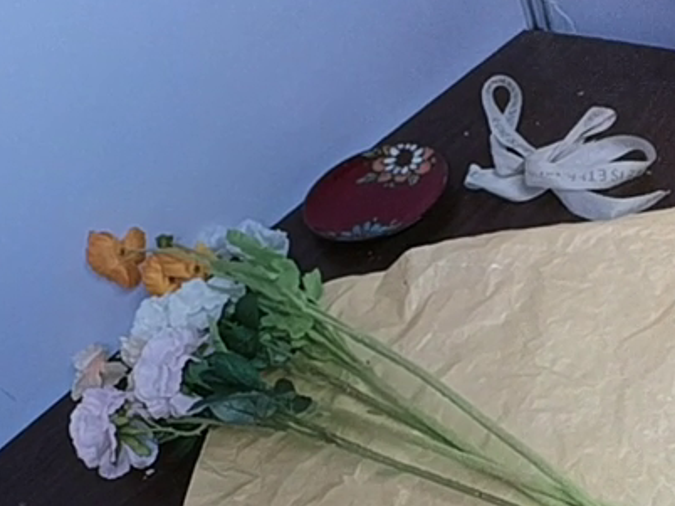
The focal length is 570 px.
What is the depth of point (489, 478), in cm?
30.8
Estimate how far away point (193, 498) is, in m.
0.39
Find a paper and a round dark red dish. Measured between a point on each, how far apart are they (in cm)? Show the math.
Paper: pixel (625, 342), depth ≈ 32.3 cm
Round dark red dish: pixel (381, 190), depth ≈ 57.5 cm
Gap in the image plane ≈ 17.6 cm
Depth gap = 57.5 - 32.3 = 25.2 cm
Total distance = √(gap in the image plane² + depth gap²) = √(17.6² + 25.2²) = 30.7 cm
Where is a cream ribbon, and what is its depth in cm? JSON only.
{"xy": [573, 167], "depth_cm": 43.5}
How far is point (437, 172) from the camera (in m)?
0.54
